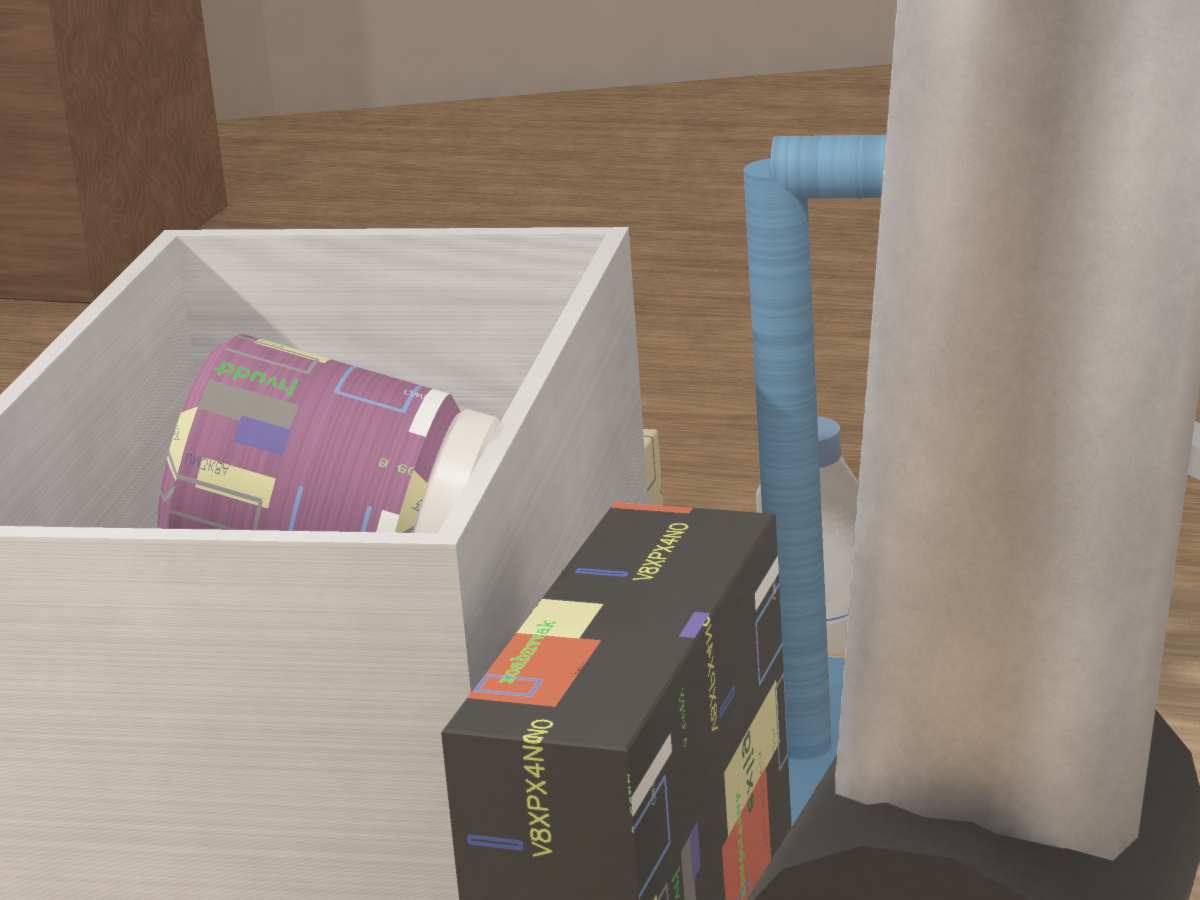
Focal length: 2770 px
1. Could you estimate how far the jar near (x=314, y=447) is from the camera?
91.9 cm.
2. Between the spot at pixel (x=863, y=536) and the spot at pixel (x=553, y=65), which is further from where the shot was taken?
The spot at pixel (x=553, y=65).
3. Tell me how much more distant the spot at pixel (x=34, y=346) is than the spot at pixel (x=509, y=887).
270.4 cm.
4. how far between the jar near (x=314, y=447) and the spot at pixel (x=34, y=346)
267.5 cm.
5. If I'm looking through this camera, how far away is the spot at pixel (x=188, y=793)?
91.9 cm.
6. Estimate how far from the lens the spot at pixel (x=470, y=342) is.
115.6 cm.
